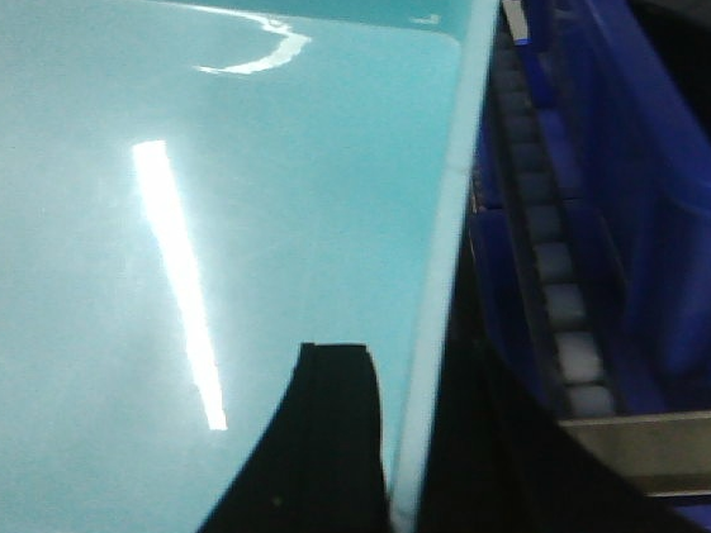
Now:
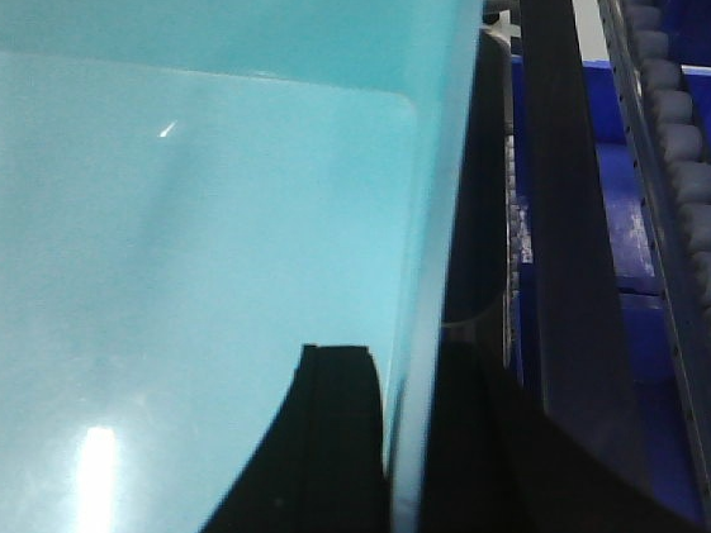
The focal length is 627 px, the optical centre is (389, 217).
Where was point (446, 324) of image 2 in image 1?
[458, 294]
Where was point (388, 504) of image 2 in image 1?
on the gripper
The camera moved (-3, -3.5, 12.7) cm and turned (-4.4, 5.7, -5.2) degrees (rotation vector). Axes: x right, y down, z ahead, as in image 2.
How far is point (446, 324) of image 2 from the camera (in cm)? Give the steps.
In image 1: (458, 294)
Lens distortion: small
With the camera's turn undone = (458, 294) rotated by (4.4, -5.7, 5.2) degrees = (390, 248)
Disparity in y = 248 - 324 = -76 px
Pixels from centre = 248 - 217 = 31 px
Depth = (focal length * move down - pixels from centre * move ahead) / disparity = (627 * (-3.5) - 31 * 12.7) / (-76) = (-2194.5 - 393.7) / (-76) = -2588.2 / (-76) = 34.1 cm
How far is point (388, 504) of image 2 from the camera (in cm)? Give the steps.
In image 1: it moves with the camera, so can't triangulate
Depth ~ 7.6 cm
